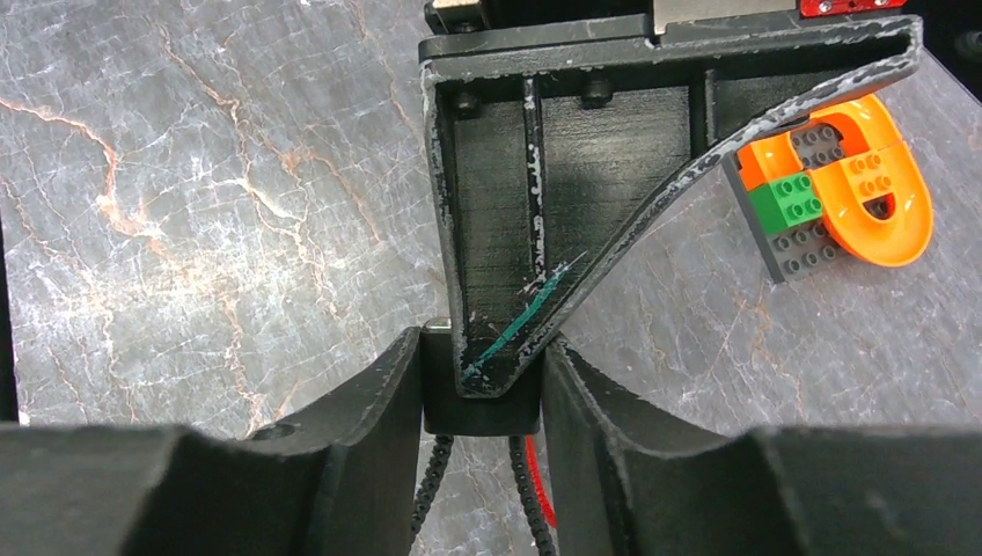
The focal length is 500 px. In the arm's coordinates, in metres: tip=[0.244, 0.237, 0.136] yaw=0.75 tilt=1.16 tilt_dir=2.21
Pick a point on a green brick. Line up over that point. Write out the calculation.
Green brick: at (785, 202)
Spot straight below the gripper: (483, 335)
Error right in the image ≈ 0.219 m
Error up in the image ≈ 0.105 m
Image right, in the arm's axes = (cos(yaw), sin(yaw)) = (cos(0.75), sin(0.75)) = (0.732, 0.682)
Image up, in the arm's axes = (-sin(yaw), cos(yaw)) = (-0.682, 0.732)
Move = error right * image right + error up * image up = 0.219 * (0.732, 0.682) + 0.105 * (-0.682, 0.732) = (0.089, 0.226) m
Goal = tip + move = (0.244, 0.237) + (0.089, 0.226) = (0.333, 0.463) m
Distance to move = sqrt(0.089^2 + 0.226^2) = 0.243 m
Lined up before moving (within 0.02 m)? 0.243 >= 0.02, so no
